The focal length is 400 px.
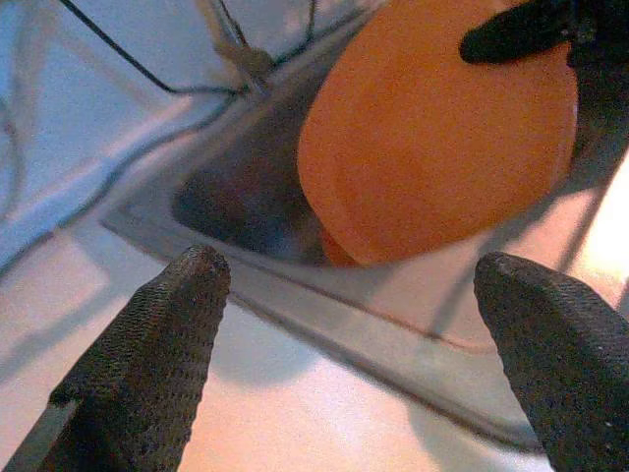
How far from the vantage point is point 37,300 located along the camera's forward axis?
333 millimetres

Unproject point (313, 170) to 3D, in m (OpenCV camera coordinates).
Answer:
(-0.003, -0.066, 0.390)

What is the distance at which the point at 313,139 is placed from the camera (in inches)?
15.52

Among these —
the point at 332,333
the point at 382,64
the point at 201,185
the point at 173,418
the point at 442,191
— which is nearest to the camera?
the point at 173,418

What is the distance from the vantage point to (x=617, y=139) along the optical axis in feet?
0.605

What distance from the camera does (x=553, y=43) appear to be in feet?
0.750

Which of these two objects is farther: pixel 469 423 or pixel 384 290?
pixel 384 290

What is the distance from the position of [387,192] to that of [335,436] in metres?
0.221

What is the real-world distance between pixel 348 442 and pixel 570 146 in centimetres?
19.5

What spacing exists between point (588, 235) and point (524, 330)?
0.098 m

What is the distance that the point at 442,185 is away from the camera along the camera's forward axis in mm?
285

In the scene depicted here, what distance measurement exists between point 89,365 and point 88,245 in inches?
14.30

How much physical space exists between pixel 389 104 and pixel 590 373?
1.001 ft

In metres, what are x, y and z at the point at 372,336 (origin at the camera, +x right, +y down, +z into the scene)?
(0.023, 0.040, 0.159)

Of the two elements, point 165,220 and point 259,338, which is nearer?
point 259,338

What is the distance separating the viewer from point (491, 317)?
94mm

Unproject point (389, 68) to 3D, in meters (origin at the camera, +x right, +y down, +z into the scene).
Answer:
(0.063, -0.145, 0.338)

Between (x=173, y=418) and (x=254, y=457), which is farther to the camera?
(x=254, y=457)

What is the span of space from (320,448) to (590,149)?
0.182 meters

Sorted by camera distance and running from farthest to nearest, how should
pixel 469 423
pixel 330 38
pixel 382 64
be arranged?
pixel 330 38 > pixel 382 64 > pixel 469 423

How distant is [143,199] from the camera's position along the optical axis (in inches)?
16.06

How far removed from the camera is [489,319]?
96mm

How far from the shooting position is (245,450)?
0.487 ft
